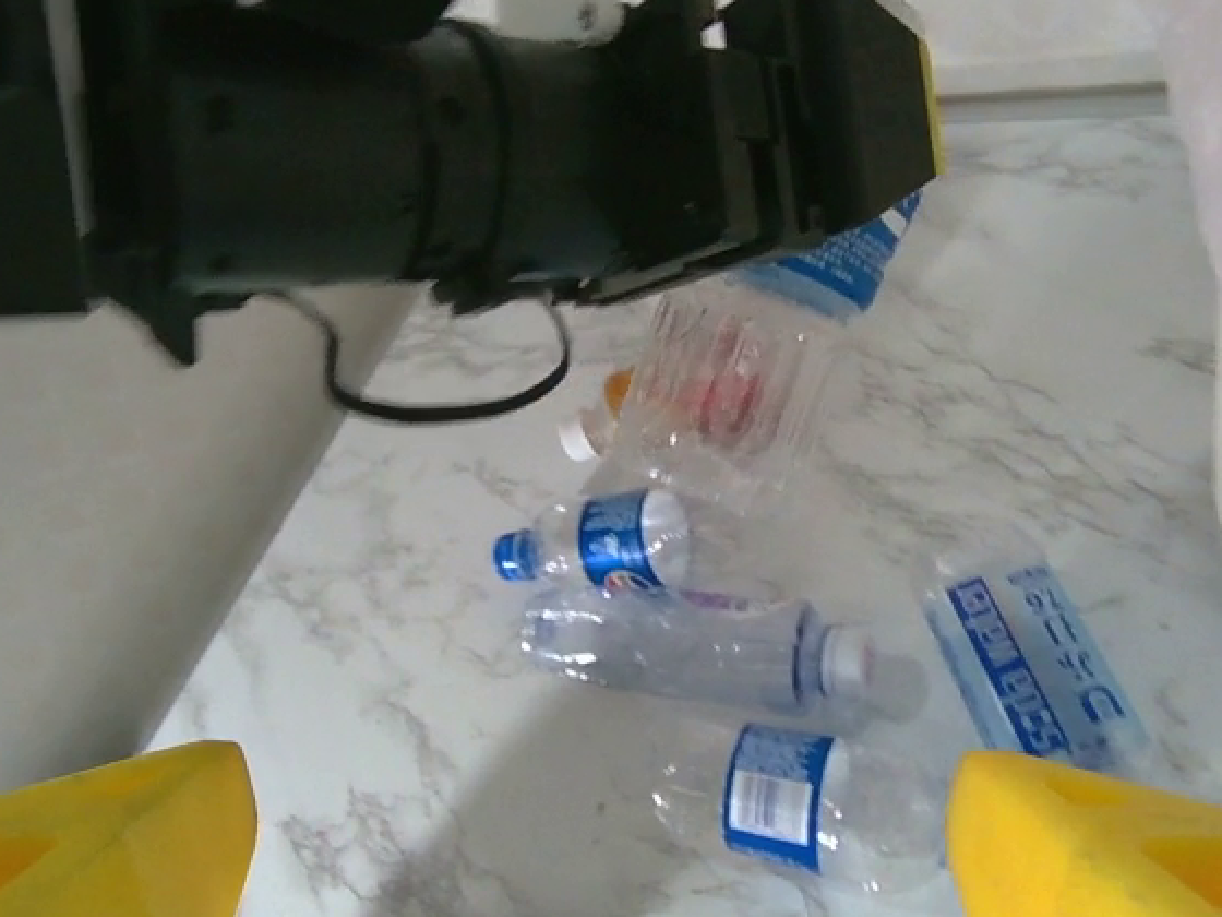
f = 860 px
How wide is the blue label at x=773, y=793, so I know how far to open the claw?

approx. 0.039 m

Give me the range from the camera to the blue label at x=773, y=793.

approx. 0.360 m

